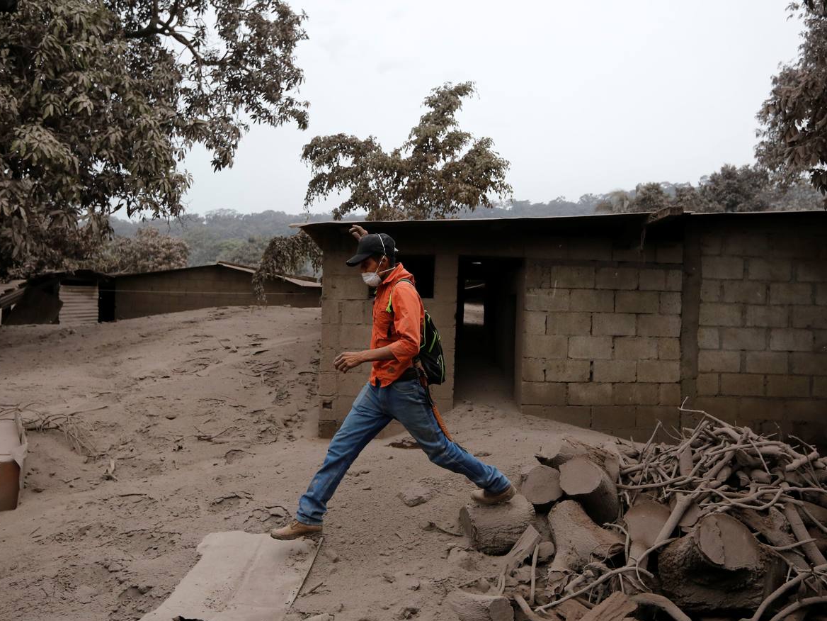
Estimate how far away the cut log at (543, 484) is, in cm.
410.9
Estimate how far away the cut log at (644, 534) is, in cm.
369.7
